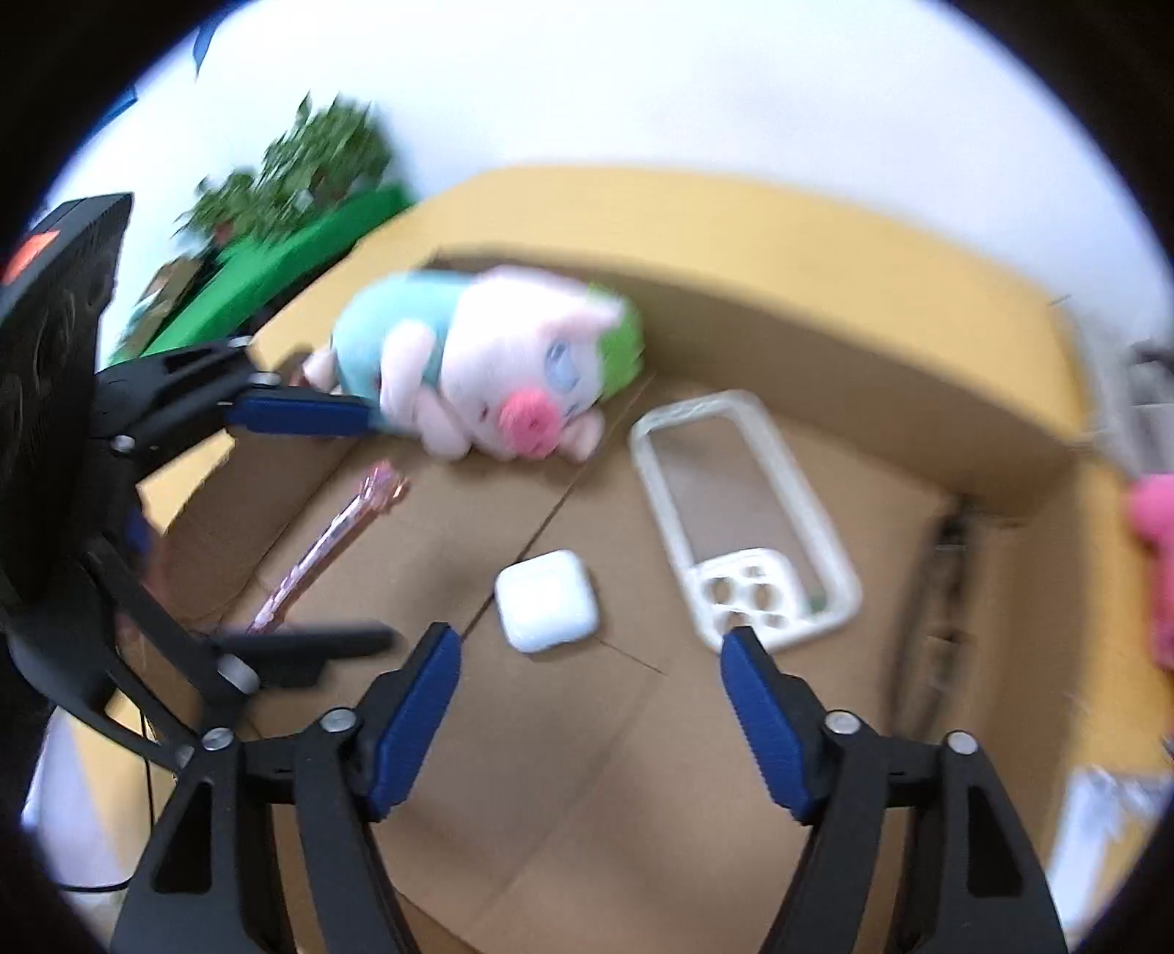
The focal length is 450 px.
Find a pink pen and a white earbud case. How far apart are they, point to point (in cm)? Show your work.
Pink pen: pixel (331, 544), depth ≈ 25.6 cm
White earbud case: pixel (547, 600), depth ≈ 20.6 cm
Difference in the image plane ≈ 14.8 cm
Depth difference = 25.6 - 20.6 = 5.0 cm
Straight-line distance = sqrt(difference in the image plane^2 + depth difference^2) = sqrt(14.8^2 + 5.0^2) = 15.6 cm
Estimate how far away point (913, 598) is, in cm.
18.8
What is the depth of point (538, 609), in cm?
20.4
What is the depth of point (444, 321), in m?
0.226
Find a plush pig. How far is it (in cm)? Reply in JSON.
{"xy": [500, 375], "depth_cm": 22.6}
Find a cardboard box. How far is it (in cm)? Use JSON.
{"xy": [844, 382], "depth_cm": 22.9}
